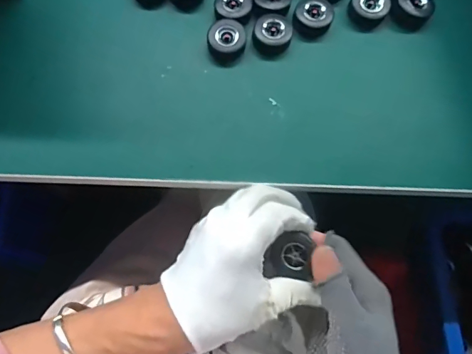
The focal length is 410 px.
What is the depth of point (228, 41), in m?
0.394
